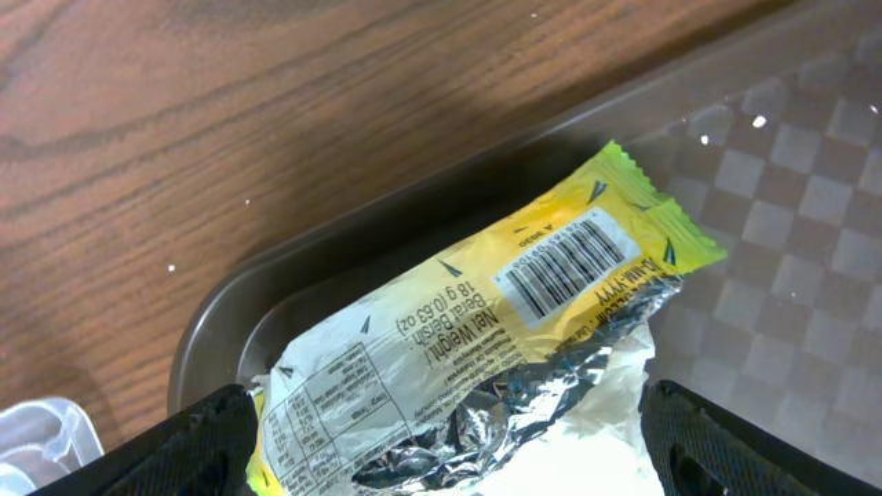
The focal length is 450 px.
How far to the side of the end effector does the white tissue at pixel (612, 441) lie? right by 1.6 inches
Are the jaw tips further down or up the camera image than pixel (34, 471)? up
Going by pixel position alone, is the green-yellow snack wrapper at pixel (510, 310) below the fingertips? no
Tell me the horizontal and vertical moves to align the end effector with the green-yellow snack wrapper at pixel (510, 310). right by 0.7 inches, up by 0.4 inches
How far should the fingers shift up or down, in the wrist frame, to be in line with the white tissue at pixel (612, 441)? down by 0.6 inches
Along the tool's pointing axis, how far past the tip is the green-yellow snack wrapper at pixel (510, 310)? 0.8 inches
